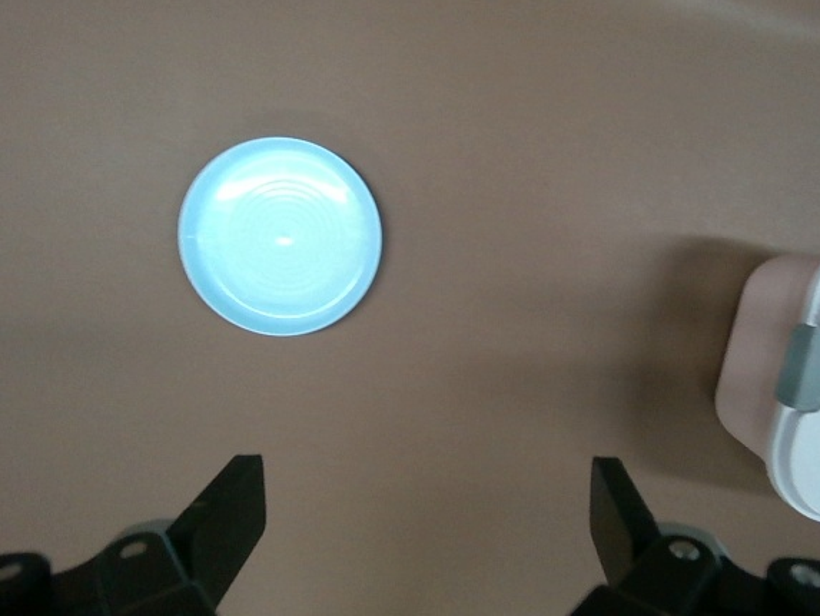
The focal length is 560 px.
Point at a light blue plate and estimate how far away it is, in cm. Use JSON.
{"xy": [278, 222], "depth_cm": 52.9}
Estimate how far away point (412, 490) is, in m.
0.569
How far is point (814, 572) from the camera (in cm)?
9.6
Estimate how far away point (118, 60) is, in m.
0.512
